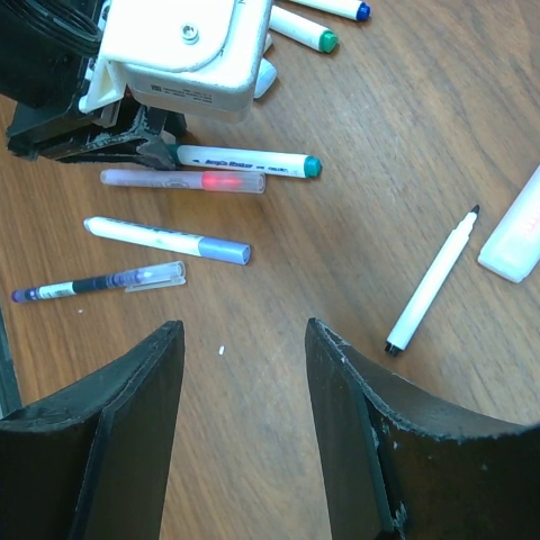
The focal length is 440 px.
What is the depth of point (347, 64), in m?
0.264
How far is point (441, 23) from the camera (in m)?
0.247
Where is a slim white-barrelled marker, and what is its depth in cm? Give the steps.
Location: (397, 342)
Opposite edges: (390, 354), (477, 205)
Apparent size = √((477 - 390)² + (354 - 205)²) = 173 px
Physical size ≈ 8.8 cm
Distance = focal length × physical size / apparent size = 440 × 8.8 / 173 = 22.4 cm
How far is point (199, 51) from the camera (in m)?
0.124
